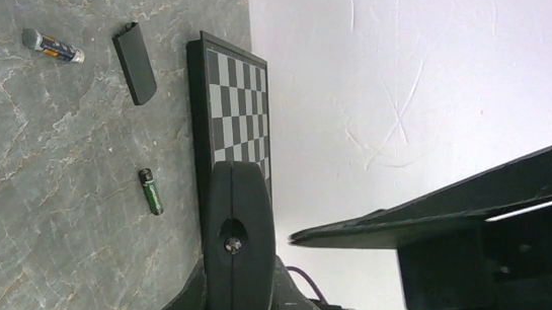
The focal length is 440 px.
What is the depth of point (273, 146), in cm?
78.5
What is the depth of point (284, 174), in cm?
79.6
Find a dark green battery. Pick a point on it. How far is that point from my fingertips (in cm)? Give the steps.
Where the fingertips would meet: at (241, 261), depth ≈ 14.9 cm
Dark green battery: at (146, 175), depth ≈ 36.0 cm
Ahead = object depth - fingertip depth = 36.0 - 14.9 = 21.1 cm
Right of the fingertips ≈ -8.1 cm
Down from the fingertips ≈ -4.4 cm
Distance = sqrt(ahead^2 + right^2 + down^2) = sqrt(21.1^2 + (-8.1)^2 + (-4.4)^2) = 23.0 cm
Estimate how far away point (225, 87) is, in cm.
51.5
